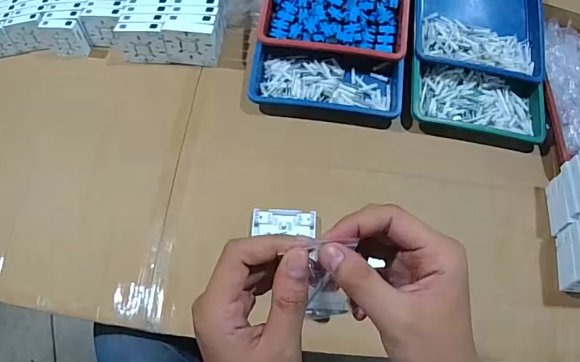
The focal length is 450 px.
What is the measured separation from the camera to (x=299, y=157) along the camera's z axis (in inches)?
26.23

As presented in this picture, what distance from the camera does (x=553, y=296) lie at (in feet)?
1.857

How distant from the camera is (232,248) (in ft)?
0.846

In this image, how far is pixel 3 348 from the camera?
1193 mm

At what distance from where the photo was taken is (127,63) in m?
0.756

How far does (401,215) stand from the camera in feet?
0.869

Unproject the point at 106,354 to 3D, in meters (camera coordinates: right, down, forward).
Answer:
(-0.273, 0.248, 0.577)

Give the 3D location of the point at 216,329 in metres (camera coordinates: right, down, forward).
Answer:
(-0.044, 0.088, 0.252)

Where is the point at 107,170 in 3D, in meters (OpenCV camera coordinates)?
(-0.286, -0.022, 0.661)

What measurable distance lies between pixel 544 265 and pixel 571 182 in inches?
5.24

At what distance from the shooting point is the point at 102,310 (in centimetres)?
55.8

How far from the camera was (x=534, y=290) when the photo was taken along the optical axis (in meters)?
0.571

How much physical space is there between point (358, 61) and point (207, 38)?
0.248 metres

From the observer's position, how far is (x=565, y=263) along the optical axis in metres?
0.558
